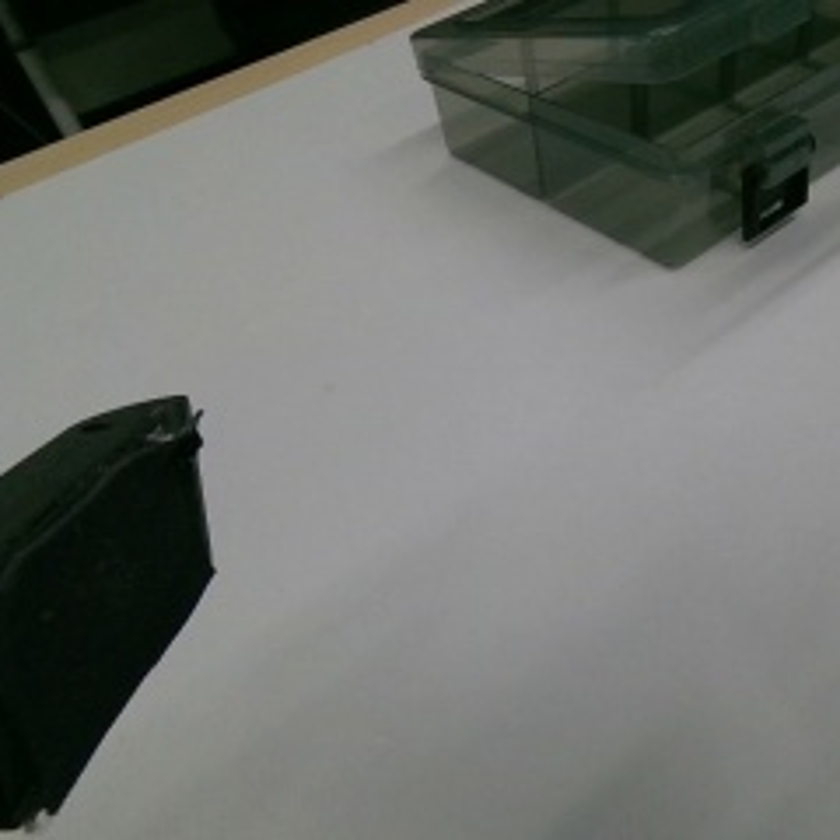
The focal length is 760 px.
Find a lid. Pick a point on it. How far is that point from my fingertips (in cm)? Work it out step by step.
Where the fingertips would meet: pixel (588, 433), depth ≈ 11.2 cm
Lid: pixel (638, 43), depth ≈ 25.9 cm
Forward = object depth - fingertip depth = 25.9 - 11.2 = 14.7 cm
Right of the fingertips ≈ 3.1 cm
Down from the fingertips ≈ -13.1 cm
Total distance = √(forward² + right² + down²) = √(14.7² + 3.1² + (-13.1)²) = 19.9 cm
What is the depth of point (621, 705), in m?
0.15
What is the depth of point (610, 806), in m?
0.13
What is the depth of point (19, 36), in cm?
130.7
